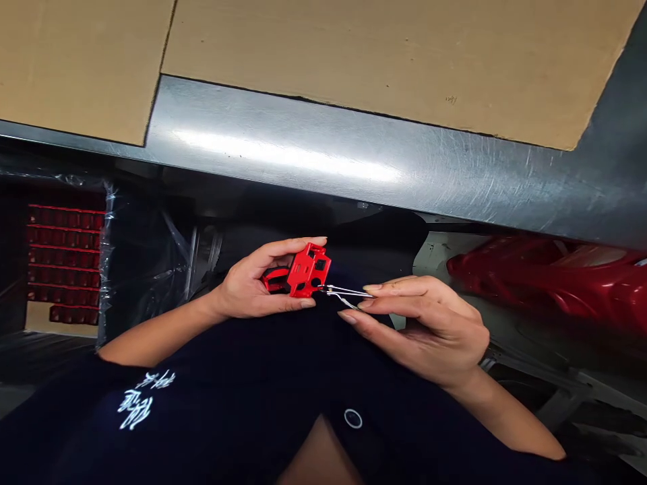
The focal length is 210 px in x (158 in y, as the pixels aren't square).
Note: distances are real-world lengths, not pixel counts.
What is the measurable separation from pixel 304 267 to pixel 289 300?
4.7 cm

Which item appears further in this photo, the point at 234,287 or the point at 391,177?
the point at 391,177

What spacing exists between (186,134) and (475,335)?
0.36 m

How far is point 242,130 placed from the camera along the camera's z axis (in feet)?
0.74

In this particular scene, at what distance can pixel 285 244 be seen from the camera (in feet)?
0.61

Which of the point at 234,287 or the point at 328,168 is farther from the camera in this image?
the point at 328,168

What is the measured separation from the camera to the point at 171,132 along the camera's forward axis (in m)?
0.21

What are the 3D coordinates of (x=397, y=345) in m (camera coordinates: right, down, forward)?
(0.053, 0.102, 0.171)

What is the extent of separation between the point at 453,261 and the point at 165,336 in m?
1.28

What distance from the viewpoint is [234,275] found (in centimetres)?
19.4

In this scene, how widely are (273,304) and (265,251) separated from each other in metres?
0.07

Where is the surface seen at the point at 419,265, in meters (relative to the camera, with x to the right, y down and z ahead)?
(0.484, 0.155, 1.191)

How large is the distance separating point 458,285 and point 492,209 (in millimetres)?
1053

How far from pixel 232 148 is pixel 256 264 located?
0.18 meters

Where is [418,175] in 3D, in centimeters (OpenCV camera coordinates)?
(10.8, -10.3, 26.5)

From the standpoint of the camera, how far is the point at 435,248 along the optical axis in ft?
3.93

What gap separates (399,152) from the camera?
256mm

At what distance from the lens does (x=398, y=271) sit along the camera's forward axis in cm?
50.2

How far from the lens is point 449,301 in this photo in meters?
0.18

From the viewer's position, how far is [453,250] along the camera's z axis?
1.23 m
